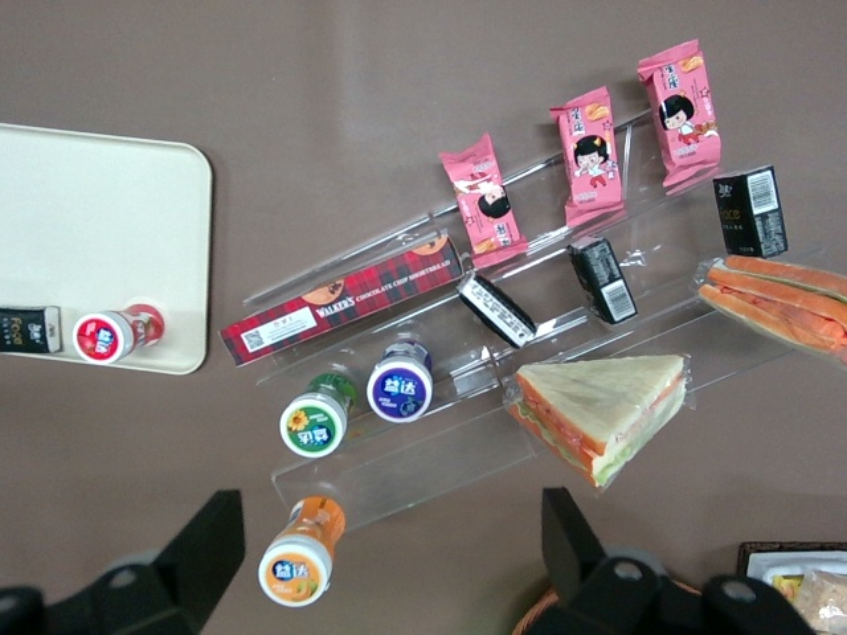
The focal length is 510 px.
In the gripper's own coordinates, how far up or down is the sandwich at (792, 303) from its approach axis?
up: 1.5 inches
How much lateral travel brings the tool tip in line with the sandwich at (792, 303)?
right: 10.4 inches
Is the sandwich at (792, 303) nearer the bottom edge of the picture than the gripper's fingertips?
no
